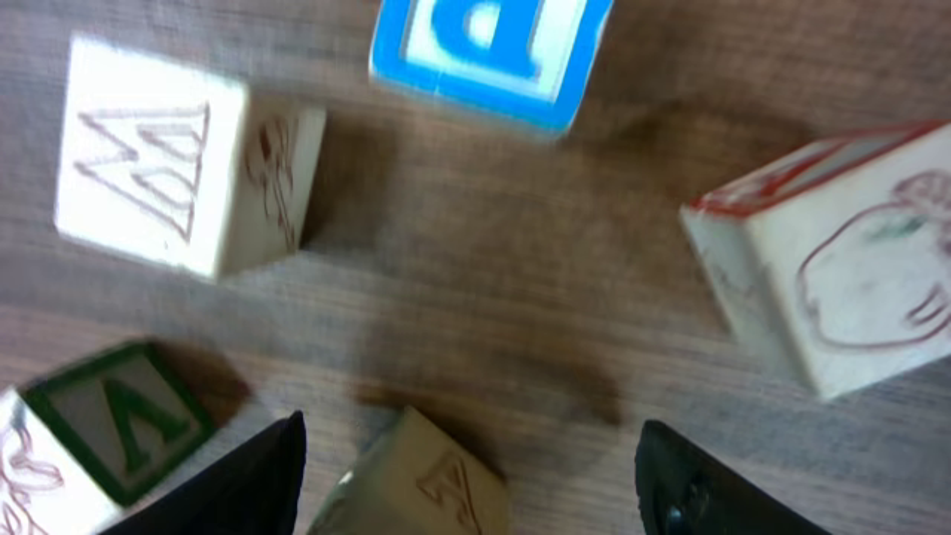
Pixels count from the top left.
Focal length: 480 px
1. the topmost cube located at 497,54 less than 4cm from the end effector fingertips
no
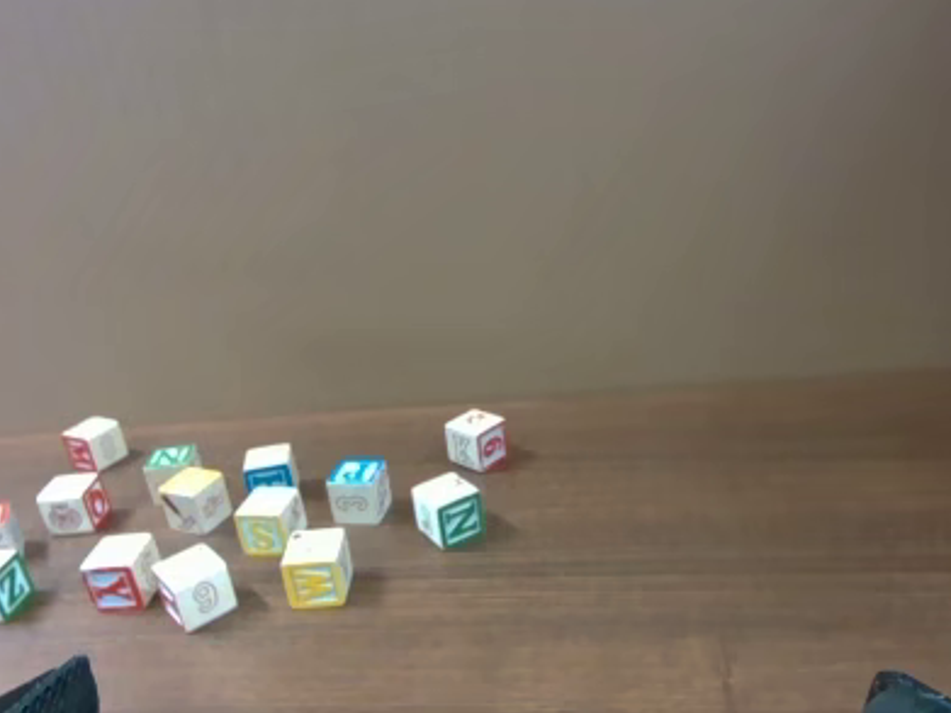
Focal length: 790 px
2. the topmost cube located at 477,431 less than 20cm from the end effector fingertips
no
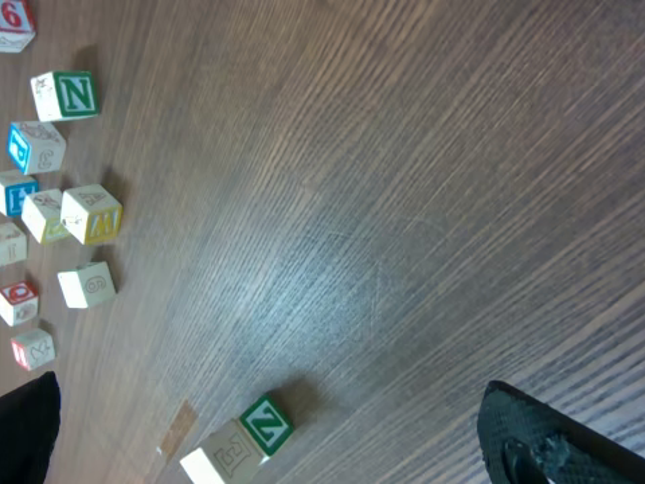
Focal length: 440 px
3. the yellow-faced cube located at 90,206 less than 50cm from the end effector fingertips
yes
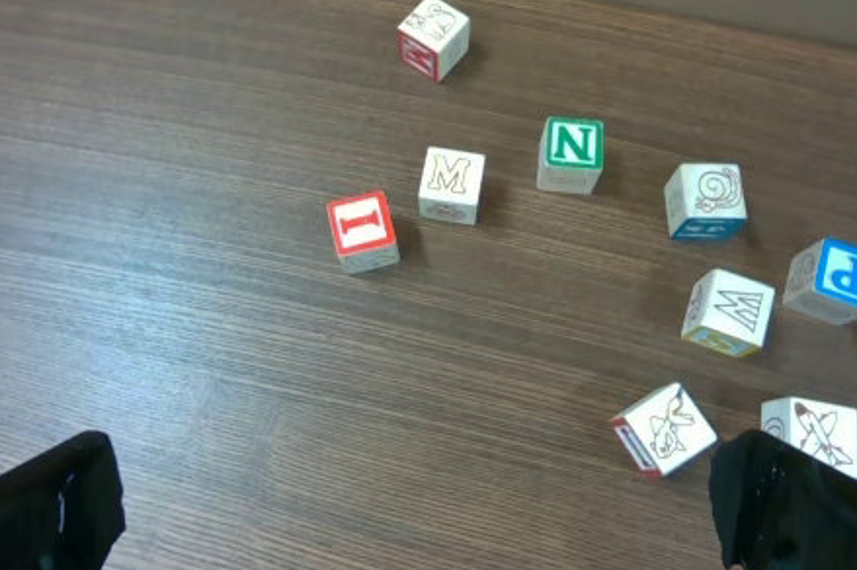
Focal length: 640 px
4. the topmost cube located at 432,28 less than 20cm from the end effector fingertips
no
